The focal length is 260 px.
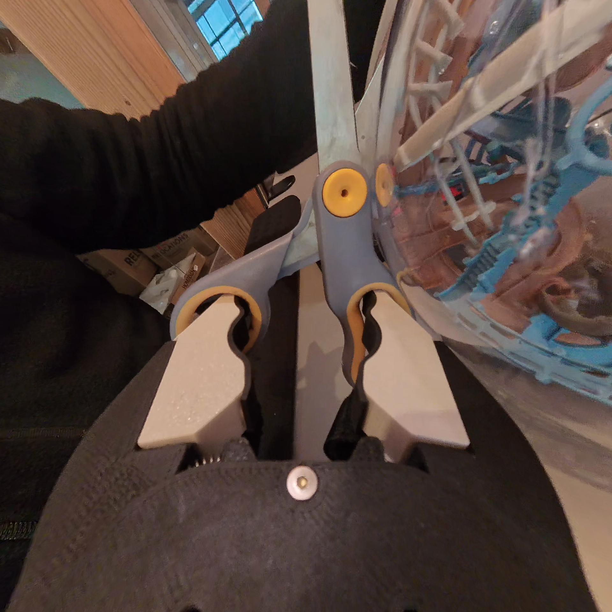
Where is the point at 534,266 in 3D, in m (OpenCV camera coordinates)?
(0.067, -0.012, 0.076)

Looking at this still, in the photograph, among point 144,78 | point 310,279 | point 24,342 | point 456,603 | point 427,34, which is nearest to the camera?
point 456,603

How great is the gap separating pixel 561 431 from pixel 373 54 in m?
0.198

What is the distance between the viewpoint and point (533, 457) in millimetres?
58

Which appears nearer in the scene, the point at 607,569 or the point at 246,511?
the point at 246,511

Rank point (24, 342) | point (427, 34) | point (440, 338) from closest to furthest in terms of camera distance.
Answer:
point (427, 34), point (440, 338), point (24, 342)

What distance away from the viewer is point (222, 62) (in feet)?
0.821

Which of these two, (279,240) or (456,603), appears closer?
(456,603)

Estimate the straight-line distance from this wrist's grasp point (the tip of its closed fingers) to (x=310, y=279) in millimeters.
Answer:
152

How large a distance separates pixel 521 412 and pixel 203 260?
9.305 ft

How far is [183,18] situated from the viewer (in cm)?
425.2

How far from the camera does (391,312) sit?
0.104 meters

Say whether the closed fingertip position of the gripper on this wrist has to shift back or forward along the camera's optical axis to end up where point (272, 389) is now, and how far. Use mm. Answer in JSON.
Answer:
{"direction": "forward", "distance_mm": 57}

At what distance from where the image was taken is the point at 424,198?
9.6 cm

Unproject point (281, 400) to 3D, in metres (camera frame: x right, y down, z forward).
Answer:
(-0.019, 0.075, 0.203)

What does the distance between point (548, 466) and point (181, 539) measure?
15.5 centimetres

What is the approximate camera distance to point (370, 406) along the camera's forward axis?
7.0 centimetres

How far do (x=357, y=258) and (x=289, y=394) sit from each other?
14.0 centimetres

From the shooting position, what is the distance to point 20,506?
0.479 feet

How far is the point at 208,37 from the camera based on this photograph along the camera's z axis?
4791 mm

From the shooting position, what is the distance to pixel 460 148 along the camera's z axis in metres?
0.079

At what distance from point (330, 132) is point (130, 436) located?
11.7 cm

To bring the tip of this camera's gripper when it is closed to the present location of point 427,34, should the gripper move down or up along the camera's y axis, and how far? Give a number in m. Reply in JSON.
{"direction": "up", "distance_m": 0.068}

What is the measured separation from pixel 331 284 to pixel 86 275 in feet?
0.909

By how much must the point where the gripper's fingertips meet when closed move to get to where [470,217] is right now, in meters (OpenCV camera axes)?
(0.054, -0.014, -0.067)

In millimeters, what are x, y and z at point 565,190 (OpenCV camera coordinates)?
(62, -28, 62)
